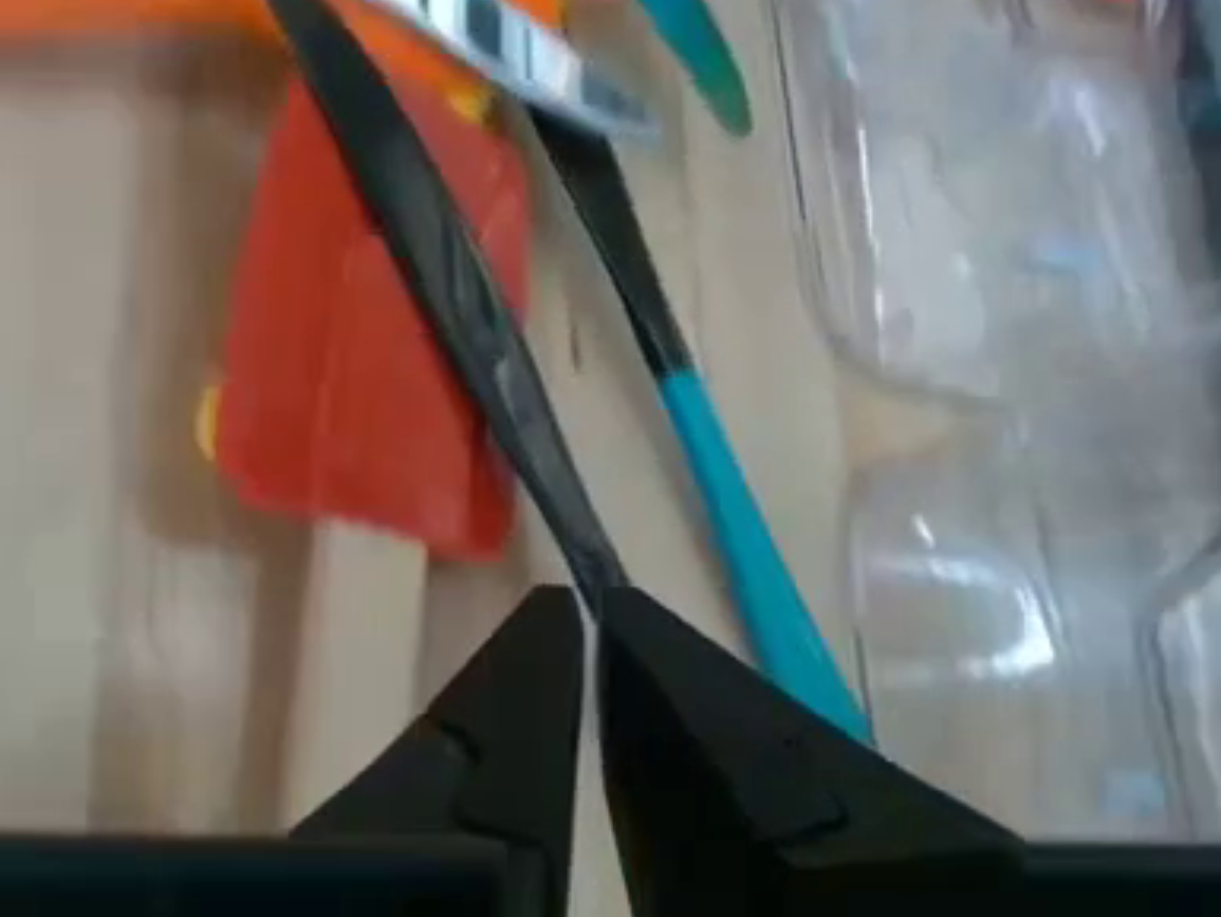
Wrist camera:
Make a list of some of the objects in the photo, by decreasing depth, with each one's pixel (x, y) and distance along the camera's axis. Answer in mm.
1. teal handled utensil: [784, 636]; 226 mm
2. orange spatula: [340, 410]; 169 mm

